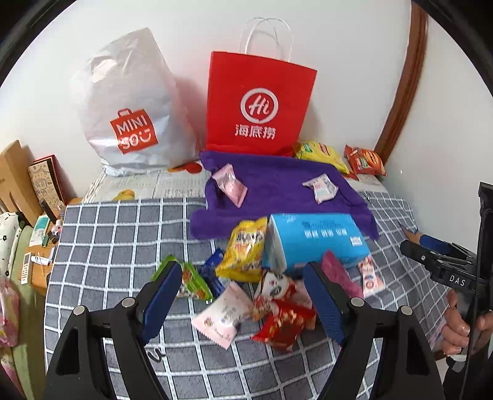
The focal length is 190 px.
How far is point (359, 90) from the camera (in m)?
0.453
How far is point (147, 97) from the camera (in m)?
0.264
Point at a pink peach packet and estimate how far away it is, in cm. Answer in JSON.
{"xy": [225, 178], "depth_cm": 34.4}
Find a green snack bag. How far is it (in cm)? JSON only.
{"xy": [194, 286], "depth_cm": 20.9}
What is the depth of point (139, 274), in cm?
23.4
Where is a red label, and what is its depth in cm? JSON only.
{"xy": [134, 128], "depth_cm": 31.2}
